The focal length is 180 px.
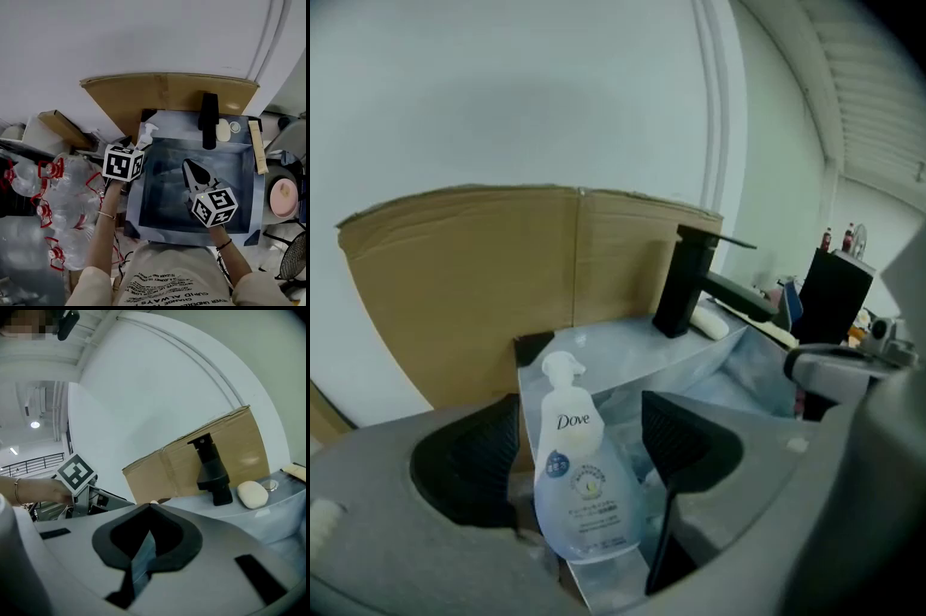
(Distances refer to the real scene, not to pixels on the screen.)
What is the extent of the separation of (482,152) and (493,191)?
0.059 meters

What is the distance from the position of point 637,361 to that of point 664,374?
0.046 metres

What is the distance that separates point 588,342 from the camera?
25.6 centimetres

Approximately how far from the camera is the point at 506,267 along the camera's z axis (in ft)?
0.604

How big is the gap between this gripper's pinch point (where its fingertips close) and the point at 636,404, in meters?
0.187

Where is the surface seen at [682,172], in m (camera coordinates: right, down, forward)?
(0.124, -0.242, 0.283)

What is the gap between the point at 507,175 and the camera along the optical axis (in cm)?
15.7

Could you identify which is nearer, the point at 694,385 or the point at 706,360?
the point at 706,360

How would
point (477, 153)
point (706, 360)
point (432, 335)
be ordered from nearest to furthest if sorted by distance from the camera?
point (477, 153) → point (432, 335) → point (706, 360)

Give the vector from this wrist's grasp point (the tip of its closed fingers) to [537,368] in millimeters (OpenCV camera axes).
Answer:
(-83, 21, 87)

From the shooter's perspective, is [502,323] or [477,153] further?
[502,323]

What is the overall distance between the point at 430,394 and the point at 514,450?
0.309 meters

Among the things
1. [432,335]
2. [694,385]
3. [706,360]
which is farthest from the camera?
[694,385]

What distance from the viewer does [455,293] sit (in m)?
0.163

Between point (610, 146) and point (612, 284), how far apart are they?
7.96 inches

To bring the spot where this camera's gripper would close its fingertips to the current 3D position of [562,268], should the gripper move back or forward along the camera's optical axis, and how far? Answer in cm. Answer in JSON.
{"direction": "forward", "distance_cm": 11.2}

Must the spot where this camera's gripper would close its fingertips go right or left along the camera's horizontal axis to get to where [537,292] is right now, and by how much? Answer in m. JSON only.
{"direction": "left", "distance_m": 0.092}

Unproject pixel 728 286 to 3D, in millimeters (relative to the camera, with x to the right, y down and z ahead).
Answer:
(140, -27, 216)

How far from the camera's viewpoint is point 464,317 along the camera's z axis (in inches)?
7.16

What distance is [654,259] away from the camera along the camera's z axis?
296 mm

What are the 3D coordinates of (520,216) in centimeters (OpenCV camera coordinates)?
(-10.4, -10.1, 16.7)

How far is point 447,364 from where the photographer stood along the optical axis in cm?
19.4

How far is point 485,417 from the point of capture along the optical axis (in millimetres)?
54

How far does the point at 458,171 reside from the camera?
4.86 inches

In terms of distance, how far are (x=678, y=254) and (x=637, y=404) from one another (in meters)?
0.232

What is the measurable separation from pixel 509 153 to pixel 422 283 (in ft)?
0.603
